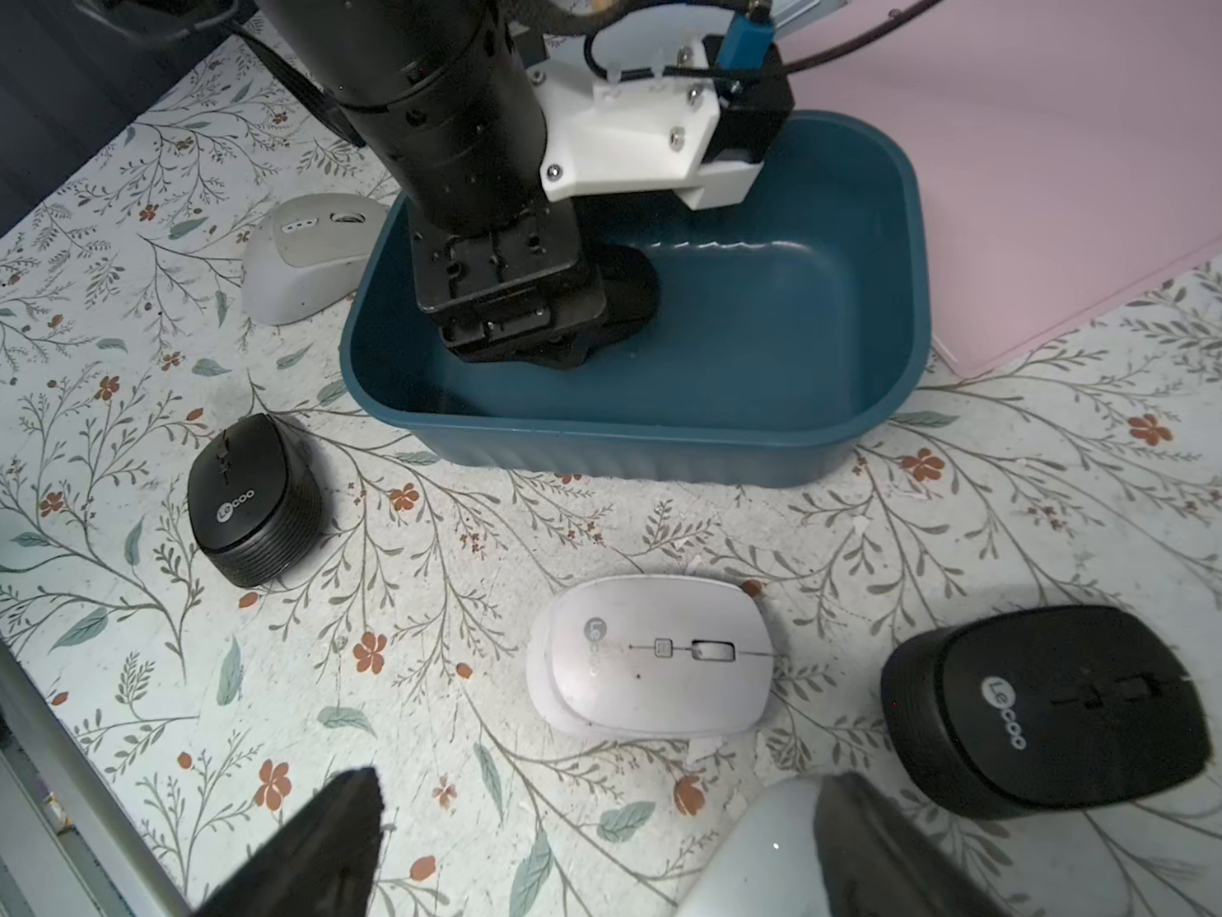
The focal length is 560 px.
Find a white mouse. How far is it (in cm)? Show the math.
Location: (311, 245)
Edge pixels: (276, 324), (334, 193)
Apparent size = √((334 - 276)² + (324 - 193)²) = 143 px
Real size ≈ 8.6 cm
Depth = focal length × real size / apparent size = 560 × 8.6 / 143 = 33.7 cm
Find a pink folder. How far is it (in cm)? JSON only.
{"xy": [1113, 135], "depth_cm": 28.9}
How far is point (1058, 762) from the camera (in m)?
0.172
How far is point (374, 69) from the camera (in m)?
0.141
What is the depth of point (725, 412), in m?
0.272
